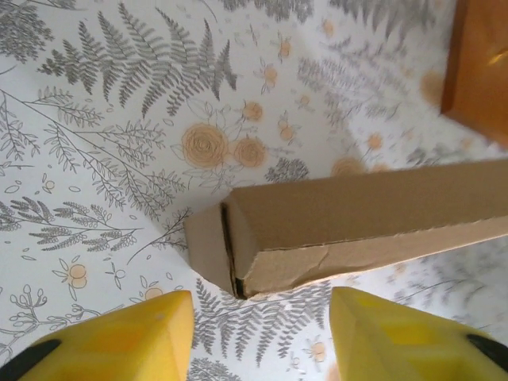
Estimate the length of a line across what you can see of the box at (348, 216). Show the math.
True span ≈ 4.3 cm
Endpoints: (343, 176), (357, 271)
Span in the image = √((357 - 343)² + (271 - 176)²) = 96 px
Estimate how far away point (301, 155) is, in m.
0.30
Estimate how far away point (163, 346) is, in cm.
6.8
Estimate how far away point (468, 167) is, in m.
0.17
